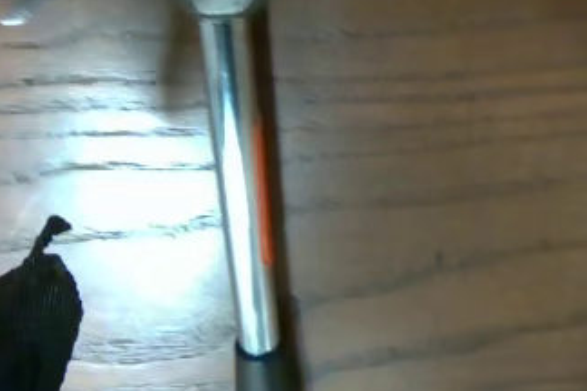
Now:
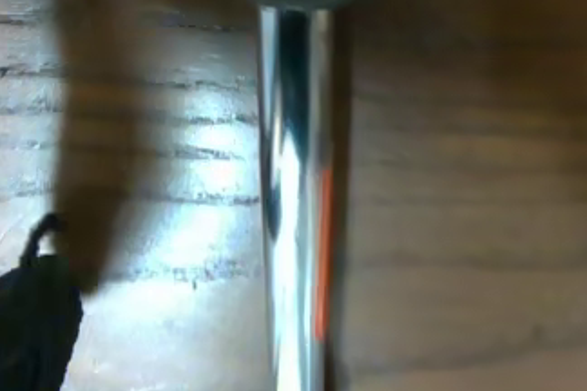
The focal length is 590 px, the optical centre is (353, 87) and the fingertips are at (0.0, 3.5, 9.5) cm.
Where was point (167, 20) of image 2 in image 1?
[143, 36]
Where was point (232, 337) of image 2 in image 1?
[206, 279]
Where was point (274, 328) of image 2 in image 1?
[235, 276]
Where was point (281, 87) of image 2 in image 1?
[220, 75]
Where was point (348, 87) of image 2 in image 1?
[270, 72]
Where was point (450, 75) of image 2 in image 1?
[339, 59]
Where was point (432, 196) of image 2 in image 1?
[340, 152]
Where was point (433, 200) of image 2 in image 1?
[342, 155]
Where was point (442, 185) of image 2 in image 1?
[347, 143]
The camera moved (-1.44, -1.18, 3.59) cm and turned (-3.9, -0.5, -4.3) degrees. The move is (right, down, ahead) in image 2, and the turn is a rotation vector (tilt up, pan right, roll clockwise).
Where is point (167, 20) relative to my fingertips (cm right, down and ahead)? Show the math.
Match in image 1: (143, 36)
Lens distortion: small
Without the rotation = (143, 36) rotated by (3.9, 0.5, 4.3) degrees = (153, -20)
Parallax in y = -20 - 20 = -40 px
Pixels from centre = -20 - 87 = -107 px
Depth = (focal length · move down - pixels from centre · move ahead) / parallax = (590 · (-1.18) - (-107) · 3.59) / (-40) = (-696.2 - (-384.13)) / (-40) = -312.07 / (-40) = 7.8 cm
Right of the camera = (x - centre x) · depth / focal length = (167 - 353) · 7.8 / 590 = -2.5 cm
Down from the camera = (y - centre y) · depth / focal length = (20 - 87) · 7.8 / 590 = -0.9 cm
Offset = (right, down, depth) - fingertips = (-2.5, -0.9, 7.8) - (0.0, 3.5, 9.5) = (-2.5, -4.4, -1.7) cm
Would closing now pinch that exact spot? no
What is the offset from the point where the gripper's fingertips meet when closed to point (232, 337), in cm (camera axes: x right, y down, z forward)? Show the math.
Match in image 1: (206, 279)
Lens distortion: small
Without the rotation = (206, 279) rotated by (3.9, 0.5, 4.3) degrees = (202, 224)
Parallax in y = 224 - 337 = -113 px
Pixels from centre = 224 - 87 = 137 px
Depth = (focal length · move down - pixels from centre · move ahead) / parallax = (590 · (-1.18) - 137 · 3.59) / (-113) = (-696.2 - 491.83) / (-113) = -1188.03 / (-113) = 10.5 cm
Right of the camera = (x - centre x) · depth / focal length = (232 - 353) · 10.5 / 590 = -2.2 cm
Down from the camera = (y - centre y) · depth / focal length = (337 - 87) · 10.5 / 590 = 4.4 cm
Offset = (right, down, depth) - fingertips = (-2.2, 4.4, 10.5) - (0.0, 3.5, 9.5) = (-2.2, 0.9, 1.0) cm
Would closing now pinch that exact spot? maybe
